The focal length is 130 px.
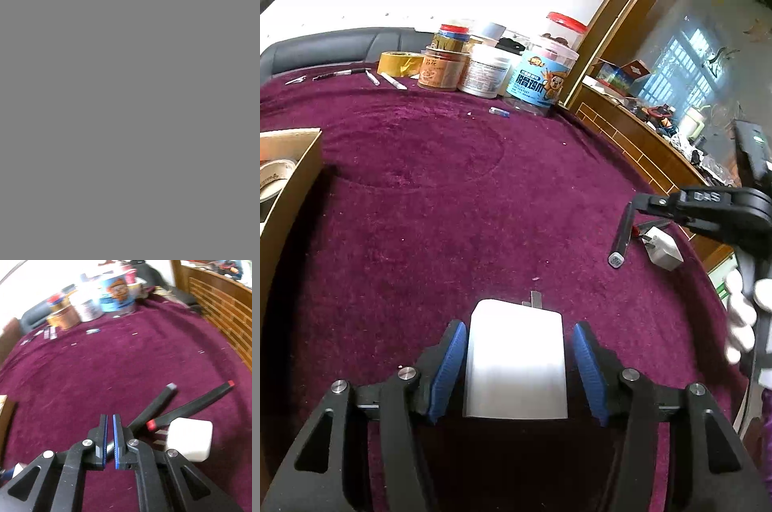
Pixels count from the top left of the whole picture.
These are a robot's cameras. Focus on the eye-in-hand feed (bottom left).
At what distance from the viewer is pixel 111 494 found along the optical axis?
0.116 meters

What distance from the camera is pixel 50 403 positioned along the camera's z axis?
0.218m

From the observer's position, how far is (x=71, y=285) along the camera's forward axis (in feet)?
3.232

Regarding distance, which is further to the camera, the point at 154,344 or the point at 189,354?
the point at 154,344

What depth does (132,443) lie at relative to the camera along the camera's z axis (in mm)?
79

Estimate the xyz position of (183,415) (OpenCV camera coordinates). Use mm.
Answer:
(75, 37, 149)

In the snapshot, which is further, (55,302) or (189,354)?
(55,302)

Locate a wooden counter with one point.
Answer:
[239,317]

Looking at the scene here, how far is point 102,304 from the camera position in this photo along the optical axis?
31.1 centimetres

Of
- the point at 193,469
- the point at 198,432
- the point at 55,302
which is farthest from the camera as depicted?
the point at 55,302

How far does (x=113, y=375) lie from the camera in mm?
221

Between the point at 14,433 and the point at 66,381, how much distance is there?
0.615ft

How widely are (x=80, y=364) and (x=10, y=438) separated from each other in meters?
0.255

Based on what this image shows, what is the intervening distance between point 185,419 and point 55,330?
1.697ft

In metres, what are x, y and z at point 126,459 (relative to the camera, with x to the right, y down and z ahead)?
(0.002, 0.044, 0.068)

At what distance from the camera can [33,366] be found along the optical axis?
31.6cm

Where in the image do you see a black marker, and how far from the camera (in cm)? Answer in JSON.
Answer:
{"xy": [153, 408], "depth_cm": 16.2}

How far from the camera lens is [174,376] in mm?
192

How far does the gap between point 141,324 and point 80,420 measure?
25.4 cm
